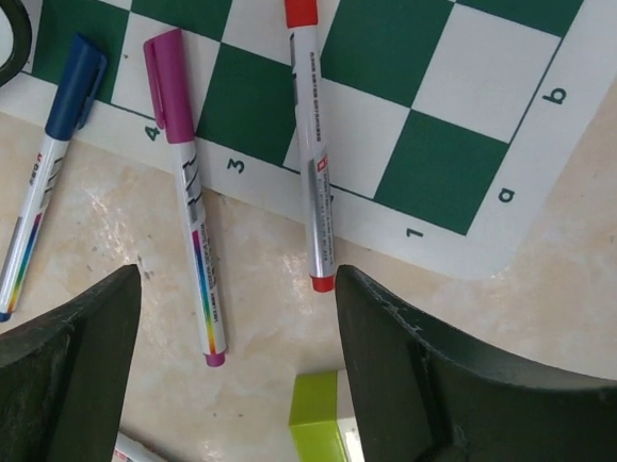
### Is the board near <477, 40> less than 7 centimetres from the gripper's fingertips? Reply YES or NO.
NO

